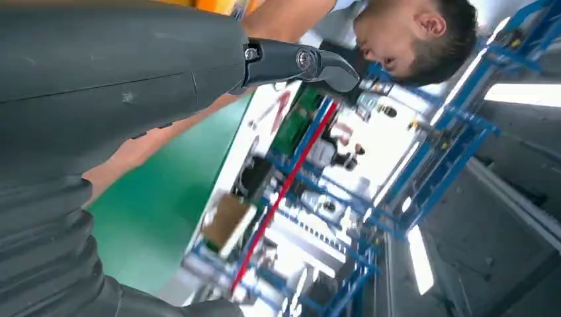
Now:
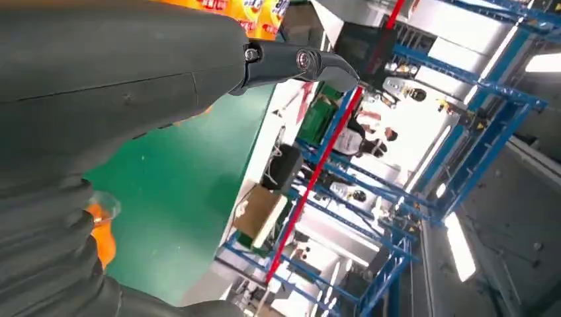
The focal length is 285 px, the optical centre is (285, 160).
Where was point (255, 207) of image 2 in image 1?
[224, 215]
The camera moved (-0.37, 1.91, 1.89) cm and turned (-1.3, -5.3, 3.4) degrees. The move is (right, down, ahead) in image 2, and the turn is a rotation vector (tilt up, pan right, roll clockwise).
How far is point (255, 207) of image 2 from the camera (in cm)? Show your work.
In image 1: (224, 215)
Lens distortion: small
Corrected for the turn = (224, 215) rotated by (1.3, 5.3, -3.4) degrees = (254, 210)
Parallax in y = 210 − 207 = 3 px, too small to triangulate
Depth by eye ≈ 117.2 cm
